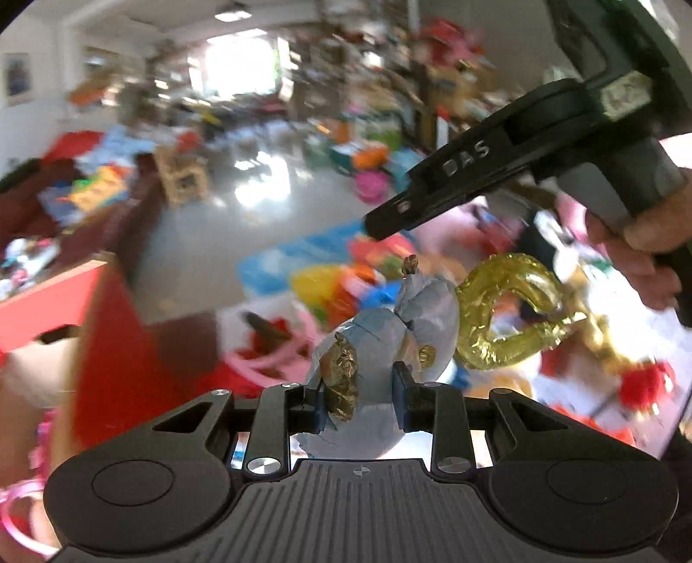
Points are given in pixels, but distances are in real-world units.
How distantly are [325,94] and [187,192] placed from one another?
1664 millimetres

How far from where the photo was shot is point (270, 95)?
13.050 ft

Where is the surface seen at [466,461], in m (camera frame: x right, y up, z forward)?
(0.023, -0.036, 0.062)

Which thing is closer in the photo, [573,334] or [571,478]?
[571,478]

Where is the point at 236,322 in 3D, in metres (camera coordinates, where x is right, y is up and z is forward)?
(-0.197, -0.044, 0.490)

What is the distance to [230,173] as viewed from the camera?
300.6cm

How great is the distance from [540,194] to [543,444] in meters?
1.27

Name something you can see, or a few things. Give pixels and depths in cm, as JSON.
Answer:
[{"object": "crumpled foil balloon", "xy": [389, 347], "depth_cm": 13.8}]

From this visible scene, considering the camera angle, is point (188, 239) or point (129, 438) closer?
point (129, 438)

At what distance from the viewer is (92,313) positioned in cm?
19.3

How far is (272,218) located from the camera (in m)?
2.02

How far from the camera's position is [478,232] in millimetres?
499

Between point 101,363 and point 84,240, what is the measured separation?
1.49 meters

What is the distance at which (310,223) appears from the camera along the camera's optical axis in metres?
1.89

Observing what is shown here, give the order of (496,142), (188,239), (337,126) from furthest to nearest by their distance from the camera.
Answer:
(337,126) > (188,239) > (496,142)

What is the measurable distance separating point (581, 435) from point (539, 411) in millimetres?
18

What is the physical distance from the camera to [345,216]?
6.259 feet

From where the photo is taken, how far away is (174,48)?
3.29m
